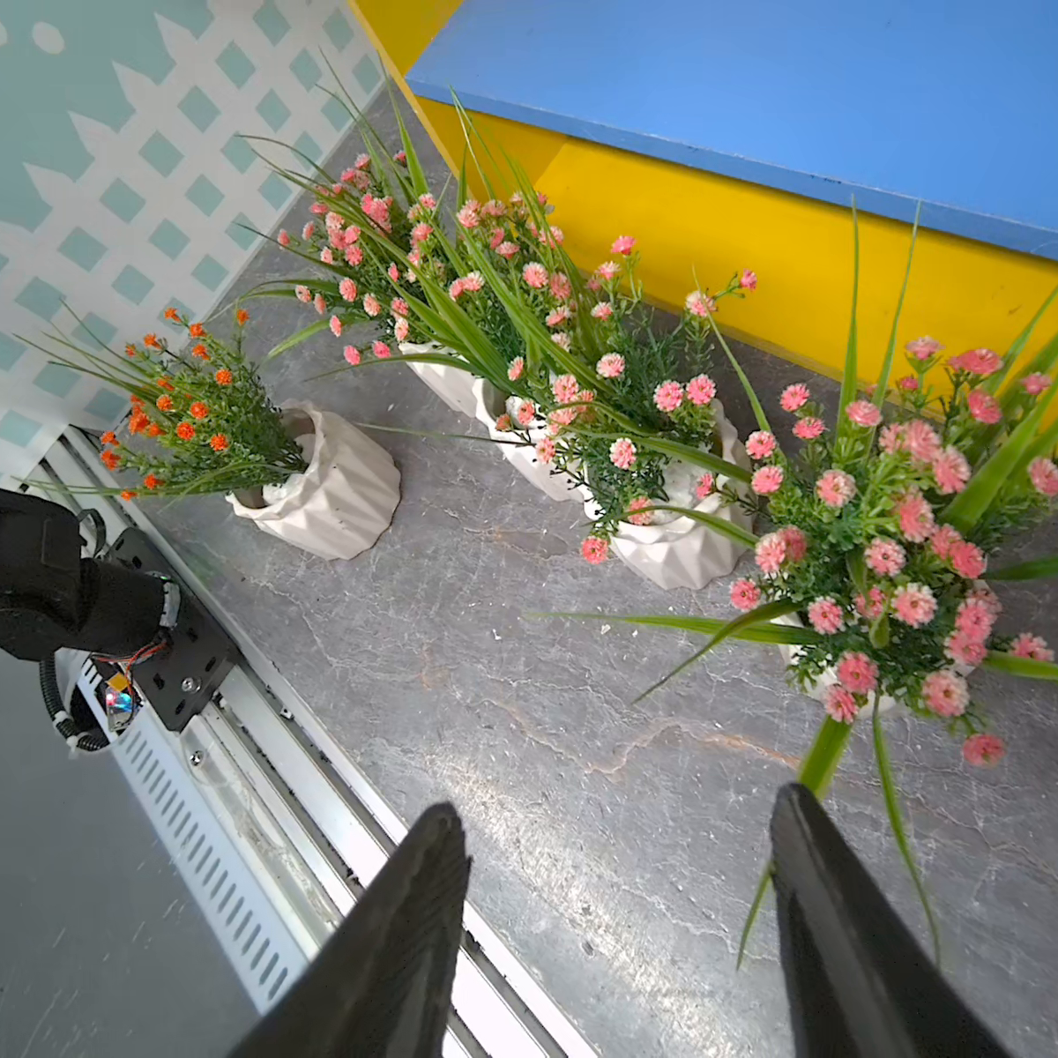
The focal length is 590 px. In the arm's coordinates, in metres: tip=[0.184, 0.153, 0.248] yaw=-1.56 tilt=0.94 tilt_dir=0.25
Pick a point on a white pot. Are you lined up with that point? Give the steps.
White pot: at (327, 509)
Going straight down, the gripper lands at: (752, 824)
Error right in the picture ≈ -0.259 m
Error up in the picture ≈ 0.176 m
Picture right, in the arm's axes = (cos(yaw), sin(yaw)) = (cos(-1.56), sin(-1.56)) = (0.011, -1.000)
Picture up, in the arm's axes = (-sin(yaw), cos(yaw)) = (1.000, 0.011)
Move = error right × picture right + error up × picture up = -0.259 × (0.011, -1.000) + 0.176 × (1.000, 0.011) = (0.173, 0.261) m
Target = tip + move = (0.184, 0.153) + (0.173, 0.261) = (0.357, 0.414) m
Length of the move = √(0.173² + 0.261²) = 0.313 m
Lined up (within 0.02 m)? 0.313 ≥ 0.02, so no
